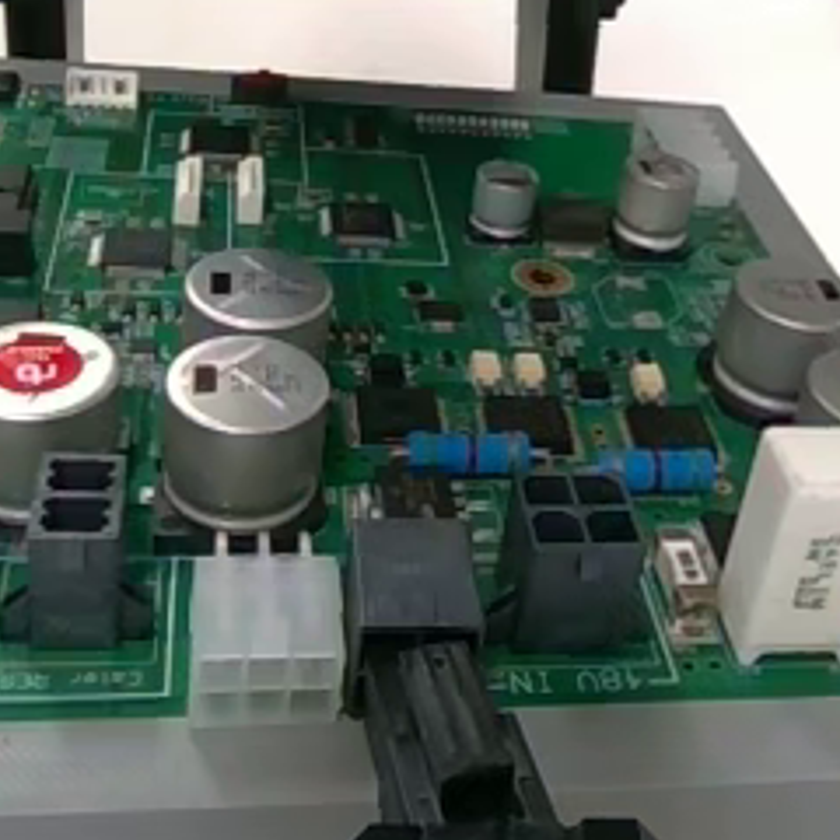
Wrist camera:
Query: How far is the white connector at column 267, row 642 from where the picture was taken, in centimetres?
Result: ~12.5 centimetres.
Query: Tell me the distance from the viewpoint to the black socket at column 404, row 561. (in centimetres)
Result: ~13.2 centimetres.
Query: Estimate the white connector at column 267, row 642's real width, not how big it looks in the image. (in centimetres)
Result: ~1.4 centimetres.
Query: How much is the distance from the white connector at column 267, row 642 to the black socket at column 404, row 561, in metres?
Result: ~0.015 metres.
